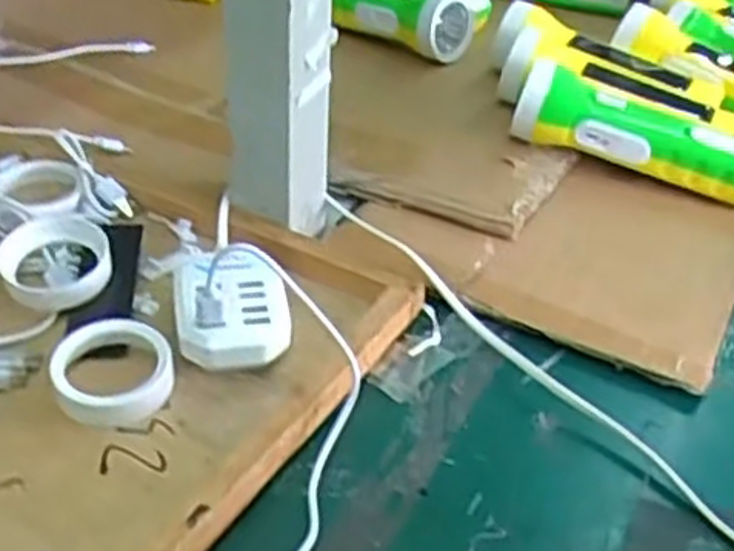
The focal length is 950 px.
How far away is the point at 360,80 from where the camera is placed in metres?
0.71

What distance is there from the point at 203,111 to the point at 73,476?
32.7 centimetres

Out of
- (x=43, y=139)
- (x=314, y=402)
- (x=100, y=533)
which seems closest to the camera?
(x=100, y=533)

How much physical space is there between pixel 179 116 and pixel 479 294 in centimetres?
26.8

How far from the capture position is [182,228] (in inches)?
21.07

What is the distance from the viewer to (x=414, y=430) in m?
0.44

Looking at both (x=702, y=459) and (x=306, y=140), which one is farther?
(x=306, y=140)

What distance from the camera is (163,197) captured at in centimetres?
54.3

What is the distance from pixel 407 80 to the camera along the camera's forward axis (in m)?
0.73

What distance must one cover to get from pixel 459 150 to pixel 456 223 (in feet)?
0.24

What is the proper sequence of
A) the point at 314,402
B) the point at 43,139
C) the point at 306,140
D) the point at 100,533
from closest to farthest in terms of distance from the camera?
1. the point at 100,533
2. the point at 314,402
3. the point at 306,140
4. the point at 43,139

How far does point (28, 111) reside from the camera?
63.4 centimetres

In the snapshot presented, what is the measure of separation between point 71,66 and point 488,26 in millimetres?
334

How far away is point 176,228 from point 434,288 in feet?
0.49

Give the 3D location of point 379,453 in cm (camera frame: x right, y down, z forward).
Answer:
(0.6, 8.0, 42.8)

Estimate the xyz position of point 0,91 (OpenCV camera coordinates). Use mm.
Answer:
(-250, -125, 653)

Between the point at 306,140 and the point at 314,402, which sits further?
the point at 306,140

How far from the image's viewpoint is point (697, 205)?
0.61 metres

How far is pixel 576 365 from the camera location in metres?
0.49

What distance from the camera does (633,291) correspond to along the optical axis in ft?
1.73

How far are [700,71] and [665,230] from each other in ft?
0.56

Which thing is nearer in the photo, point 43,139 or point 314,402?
point 314,402

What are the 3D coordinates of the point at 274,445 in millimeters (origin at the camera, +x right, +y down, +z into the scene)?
(-38, 70, 394)
